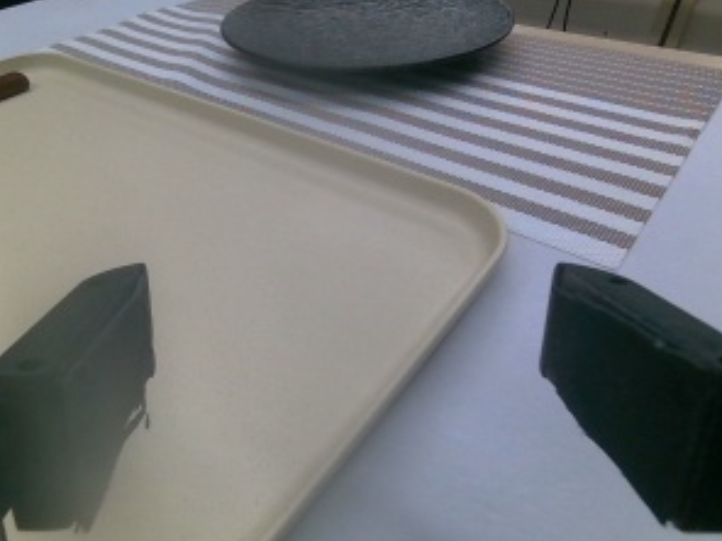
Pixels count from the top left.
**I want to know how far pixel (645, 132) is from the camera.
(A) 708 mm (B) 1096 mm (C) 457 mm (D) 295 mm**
(D) 295 mm

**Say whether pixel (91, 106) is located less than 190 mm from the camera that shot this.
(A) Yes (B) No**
(B) No

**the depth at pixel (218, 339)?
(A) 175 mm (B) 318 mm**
(A) 175 mm

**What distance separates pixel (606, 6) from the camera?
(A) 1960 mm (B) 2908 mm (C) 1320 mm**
(C) 1320 mm

